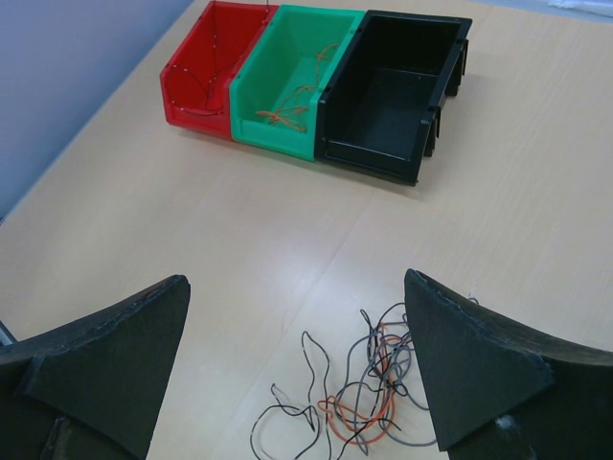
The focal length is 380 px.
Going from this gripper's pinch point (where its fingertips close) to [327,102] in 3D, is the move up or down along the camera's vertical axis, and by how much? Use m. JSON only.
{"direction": "up", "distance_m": 0.156}

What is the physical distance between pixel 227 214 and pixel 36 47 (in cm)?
42.6

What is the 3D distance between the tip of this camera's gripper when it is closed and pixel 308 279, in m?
0.26

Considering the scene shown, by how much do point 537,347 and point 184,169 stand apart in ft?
1.67

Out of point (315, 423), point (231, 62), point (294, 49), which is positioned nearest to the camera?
point (315, 423)

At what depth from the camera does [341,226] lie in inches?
16.59

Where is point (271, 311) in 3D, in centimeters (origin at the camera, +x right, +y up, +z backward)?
(-3.9, -8.5, -40.3)

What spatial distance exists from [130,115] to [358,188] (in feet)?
1.32

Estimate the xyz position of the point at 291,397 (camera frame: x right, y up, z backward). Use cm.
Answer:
(-1.6, -15.9, -36.3)

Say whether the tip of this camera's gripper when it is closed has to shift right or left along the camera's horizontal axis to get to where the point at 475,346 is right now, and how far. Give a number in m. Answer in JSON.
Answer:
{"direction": "right", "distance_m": 0.043}

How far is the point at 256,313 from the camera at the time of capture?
407 mm

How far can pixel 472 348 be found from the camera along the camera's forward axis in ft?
0.28

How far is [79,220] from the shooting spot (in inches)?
21.10

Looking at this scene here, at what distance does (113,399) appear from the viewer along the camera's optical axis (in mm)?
91

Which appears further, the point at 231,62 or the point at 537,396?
the point at 231,62

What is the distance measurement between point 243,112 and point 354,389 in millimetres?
341

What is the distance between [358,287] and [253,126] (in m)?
0.23

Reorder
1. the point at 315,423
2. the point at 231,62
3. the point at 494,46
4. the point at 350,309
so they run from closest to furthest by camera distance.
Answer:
the point at 315,423 < the point at 350,309 < the point at 494,46 < the point at 231,62

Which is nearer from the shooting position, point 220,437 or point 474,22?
point 220,437

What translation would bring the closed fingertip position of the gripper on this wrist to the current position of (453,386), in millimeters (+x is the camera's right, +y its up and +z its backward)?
(43, -21, 50)

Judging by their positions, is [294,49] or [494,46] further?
[294,49]

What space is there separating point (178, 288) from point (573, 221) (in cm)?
37.3

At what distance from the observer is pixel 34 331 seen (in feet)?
1.57

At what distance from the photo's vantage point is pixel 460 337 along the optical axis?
0.09 metres

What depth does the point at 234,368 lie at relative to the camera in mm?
389

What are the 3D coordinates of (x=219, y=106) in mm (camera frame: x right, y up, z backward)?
(-129, 182, -549)

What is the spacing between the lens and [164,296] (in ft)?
0.41
